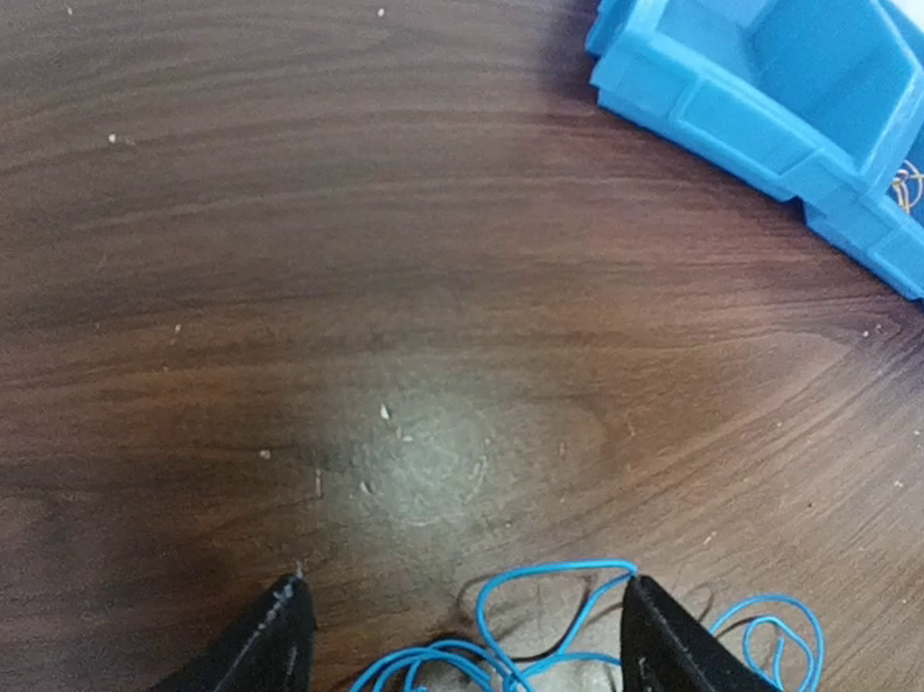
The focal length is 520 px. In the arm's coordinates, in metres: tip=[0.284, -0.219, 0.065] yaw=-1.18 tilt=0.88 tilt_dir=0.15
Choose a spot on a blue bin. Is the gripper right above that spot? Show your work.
Blue bin: pixel (761, 55)
Spot straight below the gripper: (412, 587)
Error right in the picture ≈ 0.238 m
Error up in the picture ≈ 0.330 m
Picture right, in the arm's axes = (cos(yaw), sin(yaw)) = (cos(-1.18), sin(-1.18)) = (0.381, -0.925)
Picture up, in the arm's axes = (-sin(yaw), cos(yaw)) = (0.925, 0.381)
Move = error right × picture right + error up × picture up = 0.238 × (0.381, -0.925) + 0.330 × (0.925, 0.381) = (0.396, -0.094) m
Goal = tip + move = (0.284, -0.219) + (0.396, -0.094) = (0.680, -0.313) m
Length of the move = √(0.396² + (-0.094)²) = 0.407 m
Lined up (within 0.02 m)? 0.407 ≥ 0.02, so no
